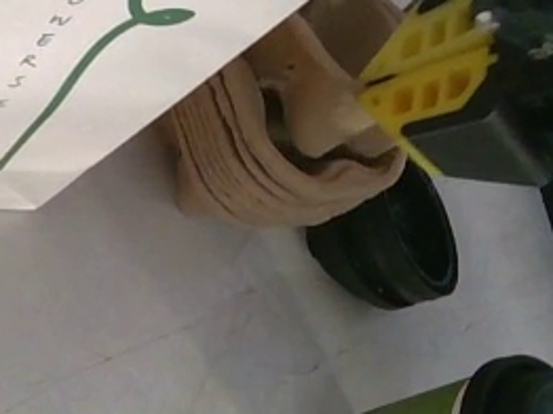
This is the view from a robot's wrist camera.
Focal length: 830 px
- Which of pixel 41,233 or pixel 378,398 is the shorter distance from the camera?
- pixel 41,233
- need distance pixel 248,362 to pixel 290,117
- 0.127 metres
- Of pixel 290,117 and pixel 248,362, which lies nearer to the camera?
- pixel 290,117
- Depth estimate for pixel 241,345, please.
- 0.410 metres
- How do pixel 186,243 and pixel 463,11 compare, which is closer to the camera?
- pixel 463,11
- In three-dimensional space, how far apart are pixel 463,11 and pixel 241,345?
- 0.194 metres
